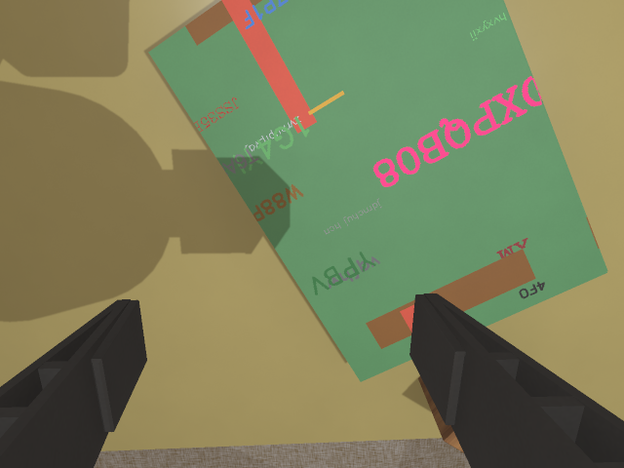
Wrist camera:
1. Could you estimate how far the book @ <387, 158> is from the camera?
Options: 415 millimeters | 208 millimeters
208 millimeters
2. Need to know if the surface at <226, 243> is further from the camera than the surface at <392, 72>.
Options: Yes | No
Yes
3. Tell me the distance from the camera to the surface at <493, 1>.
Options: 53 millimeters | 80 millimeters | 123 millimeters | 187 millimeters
187 millimeters
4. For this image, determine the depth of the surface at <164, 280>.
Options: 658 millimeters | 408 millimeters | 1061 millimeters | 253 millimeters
253 millimeters
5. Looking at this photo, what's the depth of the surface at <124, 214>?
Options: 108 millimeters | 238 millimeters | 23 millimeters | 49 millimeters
238 millimeters
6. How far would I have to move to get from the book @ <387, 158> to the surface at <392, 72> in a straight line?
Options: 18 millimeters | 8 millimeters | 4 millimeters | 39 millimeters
39 millimeters
